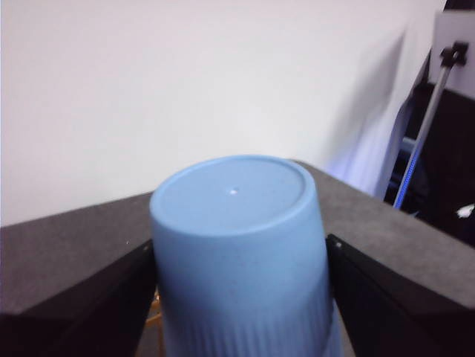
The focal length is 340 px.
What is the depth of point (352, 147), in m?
1.182
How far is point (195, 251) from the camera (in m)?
0.094
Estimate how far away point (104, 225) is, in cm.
62.6
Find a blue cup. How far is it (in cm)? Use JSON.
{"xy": [240, 248], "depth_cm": 9.2}
